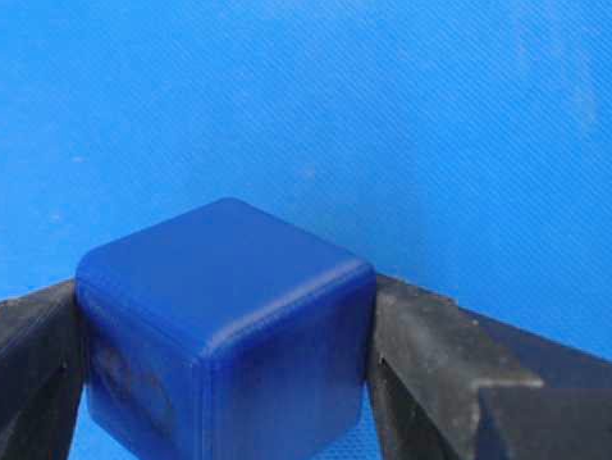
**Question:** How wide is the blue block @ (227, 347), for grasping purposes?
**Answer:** 5.6cm

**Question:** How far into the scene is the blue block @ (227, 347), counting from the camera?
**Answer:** 12.4cm

